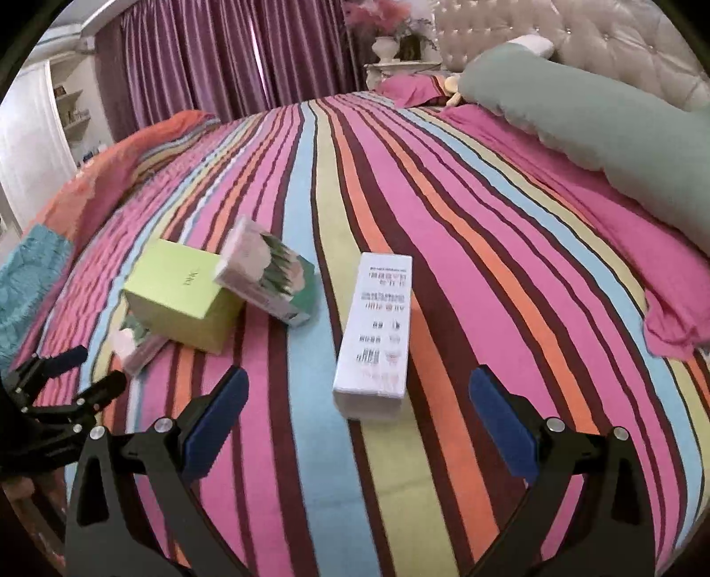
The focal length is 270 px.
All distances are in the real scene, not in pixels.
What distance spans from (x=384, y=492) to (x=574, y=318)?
0.176 m

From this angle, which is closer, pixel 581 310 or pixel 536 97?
pixel 581 310

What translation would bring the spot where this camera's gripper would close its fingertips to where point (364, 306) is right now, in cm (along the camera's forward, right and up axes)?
(0.3, 0.1, 2.9)

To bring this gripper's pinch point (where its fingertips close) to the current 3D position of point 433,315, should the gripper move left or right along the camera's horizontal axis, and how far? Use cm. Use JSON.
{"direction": "right", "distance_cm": 4.8}

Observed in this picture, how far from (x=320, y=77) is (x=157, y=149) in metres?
1.809

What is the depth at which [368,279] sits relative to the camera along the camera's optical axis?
14.3cm

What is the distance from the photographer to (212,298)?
15.2cm

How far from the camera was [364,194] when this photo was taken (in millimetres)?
303

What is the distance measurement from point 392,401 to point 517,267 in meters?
0.163

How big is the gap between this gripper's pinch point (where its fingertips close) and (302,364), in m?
0.054

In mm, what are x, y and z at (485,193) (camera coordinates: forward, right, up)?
(284, 148, 115)

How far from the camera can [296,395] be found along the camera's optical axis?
0.152m

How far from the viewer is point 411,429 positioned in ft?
0.434

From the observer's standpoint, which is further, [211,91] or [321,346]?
[211,91]

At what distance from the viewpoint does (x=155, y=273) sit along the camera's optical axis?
0.153m

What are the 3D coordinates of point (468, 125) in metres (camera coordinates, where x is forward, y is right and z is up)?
(0.461, 0.227, 0.347)

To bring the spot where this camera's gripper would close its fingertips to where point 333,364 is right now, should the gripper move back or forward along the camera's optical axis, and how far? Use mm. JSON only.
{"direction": "forward", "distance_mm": 35}

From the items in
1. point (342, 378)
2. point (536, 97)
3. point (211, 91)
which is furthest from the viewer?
point (211, 91)

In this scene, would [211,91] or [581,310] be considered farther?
[211,91]

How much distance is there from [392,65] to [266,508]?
5.592 feet

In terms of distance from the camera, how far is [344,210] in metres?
0.283

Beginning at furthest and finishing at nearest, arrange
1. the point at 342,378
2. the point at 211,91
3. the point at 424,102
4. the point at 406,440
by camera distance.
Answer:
the point at 211,91
the point at 424,102
the point at 406,440
the point at 342,378

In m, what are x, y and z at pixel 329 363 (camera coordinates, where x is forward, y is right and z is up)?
(0.165, -0.019, -0.045)

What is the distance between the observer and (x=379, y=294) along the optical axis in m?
0.135

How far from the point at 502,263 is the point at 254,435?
0.725 ft

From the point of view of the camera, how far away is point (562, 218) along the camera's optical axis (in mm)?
237

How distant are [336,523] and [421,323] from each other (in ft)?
0.439
